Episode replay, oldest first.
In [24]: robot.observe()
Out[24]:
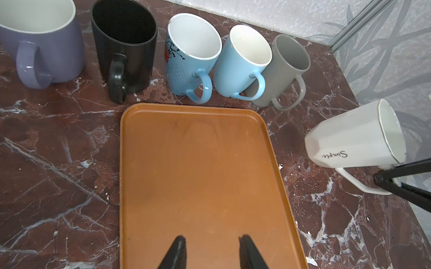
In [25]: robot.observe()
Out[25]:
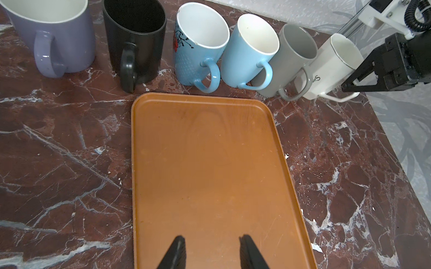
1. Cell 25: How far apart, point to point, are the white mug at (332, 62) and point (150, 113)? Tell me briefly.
Around 0.343 m, point to point.
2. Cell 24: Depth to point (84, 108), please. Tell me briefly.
Somewhere near 0.271 m.
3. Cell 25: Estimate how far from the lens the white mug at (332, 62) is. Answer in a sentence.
That's 0.353 m.
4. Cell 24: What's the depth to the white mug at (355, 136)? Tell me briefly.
0.255 m from the camera.
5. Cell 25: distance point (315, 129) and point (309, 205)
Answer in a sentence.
The distance is about 0.174 m.
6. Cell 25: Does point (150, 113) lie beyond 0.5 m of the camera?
no
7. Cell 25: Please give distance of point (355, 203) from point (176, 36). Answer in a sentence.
I get 0.471 m.
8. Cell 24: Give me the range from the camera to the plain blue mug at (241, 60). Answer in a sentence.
It's 0.300 m away.
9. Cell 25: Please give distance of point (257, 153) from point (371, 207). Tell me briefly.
About 0.302 m, straight-line.
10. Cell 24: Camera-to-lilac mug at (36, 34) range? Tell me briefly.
Depth: 0.202 m.
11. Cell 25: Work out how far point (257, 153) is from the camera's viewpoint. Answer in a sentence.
The camera is 0.350 m from point (257, 153).
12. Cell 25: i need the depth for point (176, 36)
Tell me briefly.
0.269 m or so.
